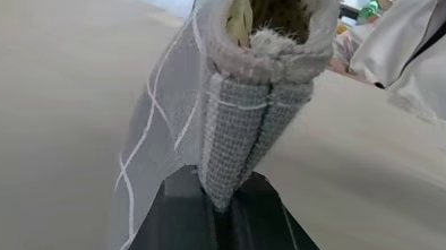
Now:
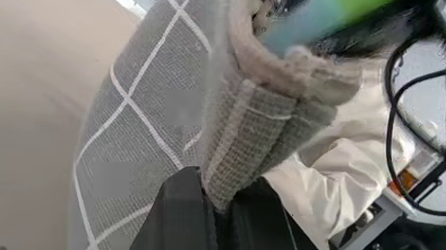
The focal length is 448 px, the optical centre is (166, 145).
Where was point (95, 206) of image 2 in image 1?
hidden
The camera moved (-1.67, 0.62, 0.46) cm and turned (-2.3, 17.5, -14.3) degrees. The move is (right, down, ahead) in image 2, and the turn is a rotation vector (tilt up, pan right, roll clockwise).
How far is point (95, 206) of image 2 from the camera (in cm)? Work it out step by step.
Match in image 1: hidden, so can't triangulate
Estimated depth ≈ 15.0 cm
